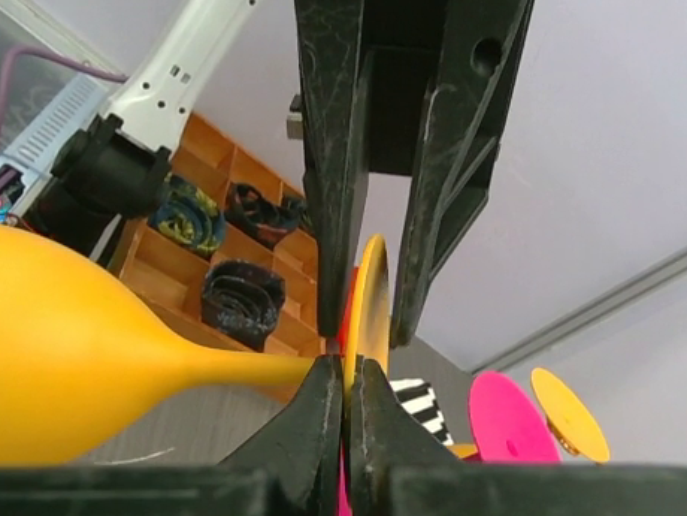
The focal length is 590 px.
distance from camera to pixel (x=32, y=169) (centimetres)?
Roughly 60.9 centimetres.
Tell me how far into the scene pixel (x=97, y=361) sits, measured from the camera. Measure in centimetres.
Roughly 14.9 centimetres.
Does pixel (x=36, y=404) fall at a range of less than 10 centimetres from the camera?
No.
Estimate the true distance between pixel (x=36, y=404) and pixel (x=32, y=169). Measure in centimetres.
Roughly 53.8 centimetres.
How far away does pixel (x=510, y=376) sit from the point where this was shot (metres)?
Roughly 1.100 metres.
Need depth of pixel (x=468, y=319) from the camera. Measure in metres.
Roughly 1.064 metres.
